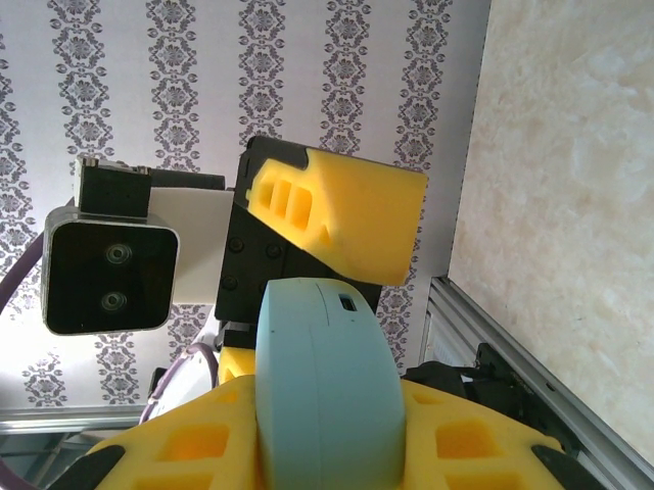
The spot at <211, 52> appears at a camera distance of 62.5 centimeters.
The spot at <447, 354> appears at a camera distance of 72.2 centimeters.
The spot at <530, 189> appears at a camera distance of 49.4 centimeters.
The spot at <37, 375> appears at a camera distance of 76.4 centimeters.
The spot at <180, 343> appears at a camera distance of 78.3 centimeters.
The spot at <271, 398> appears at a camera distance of 6.8 centimeters.
